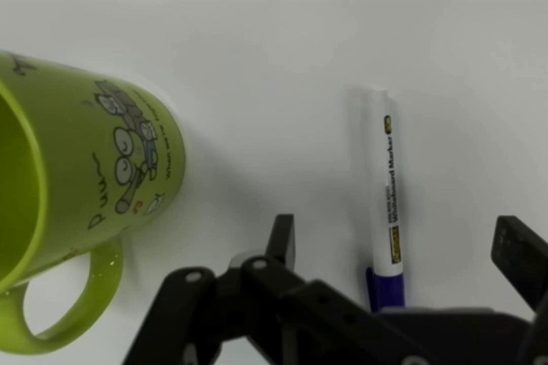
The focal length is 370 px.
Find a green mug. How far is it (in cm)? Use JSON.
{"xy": [96, 152], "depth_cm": 13.0}
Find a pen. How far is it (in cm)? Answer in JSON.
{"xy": [386, 192], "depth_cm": 18.8}
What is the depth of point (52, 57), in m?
0.199
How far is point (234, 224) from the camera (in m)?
0.208
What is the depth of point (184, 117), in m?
0.200
